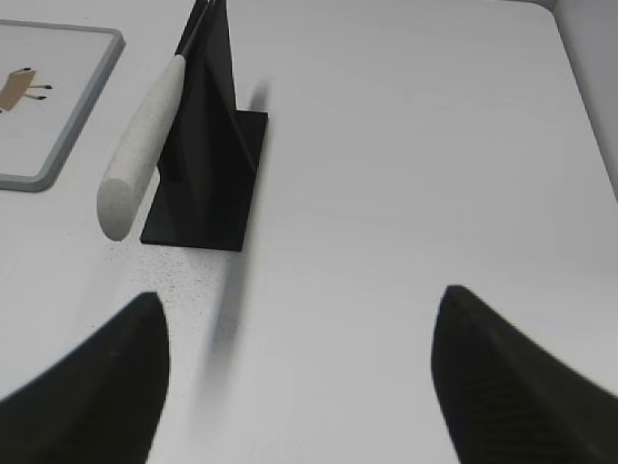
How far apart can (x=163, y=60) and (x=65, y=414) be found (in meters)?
0.543

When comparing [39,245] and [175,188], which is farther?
[39,245]

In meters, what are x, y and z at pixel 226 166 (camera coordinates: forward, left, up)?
(0.462, 0.070, 0.056)

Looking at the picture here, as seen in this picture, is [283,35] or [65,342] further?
[283,35]

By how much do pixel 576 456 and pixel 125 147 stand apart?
10.02 inches

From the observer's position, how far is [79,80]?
53.2cm

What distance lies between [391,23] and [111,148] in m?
0.344

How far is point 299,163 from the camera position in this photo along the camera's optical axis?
1.600 feet

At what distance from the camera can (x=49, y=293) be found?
40.0cm

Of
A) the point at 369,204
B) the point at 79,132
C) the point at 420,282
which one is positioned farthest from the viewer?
the point at 79,132

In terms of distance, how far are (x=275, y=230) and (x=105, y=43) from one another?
29.7 centimetres

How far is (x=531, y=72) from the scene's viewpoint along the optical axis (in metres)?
0.578

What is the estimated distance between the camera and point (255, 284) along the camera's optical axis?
0.411 metres

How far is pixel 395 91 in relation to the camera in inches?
21.71

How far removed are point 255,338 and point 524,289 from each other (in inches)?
8.12

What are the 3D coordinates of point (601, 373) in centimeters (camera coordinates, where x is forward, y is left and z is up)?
(38.0, -20.1, -9.7)

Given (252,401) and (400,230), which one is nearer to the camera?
(252,401)

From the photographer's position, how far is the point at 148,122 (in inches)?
11.52

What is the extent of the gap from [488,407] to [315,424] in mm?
276

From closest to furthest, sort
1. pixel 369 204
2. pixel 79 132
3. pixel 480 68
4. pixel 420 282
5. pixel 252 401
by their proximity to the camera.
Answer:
pixel 252 401, pixel 420 282, pixel 369 204, pixel 79 132, pixel 480 68

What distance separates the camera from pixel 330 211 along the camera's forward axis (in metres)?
0.456

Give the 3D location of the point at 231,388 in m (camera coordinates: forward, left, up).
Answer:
(0.363, 0.051, -0.103)

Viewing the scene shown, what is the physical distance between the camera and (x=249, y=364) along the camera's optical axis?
37.4cm
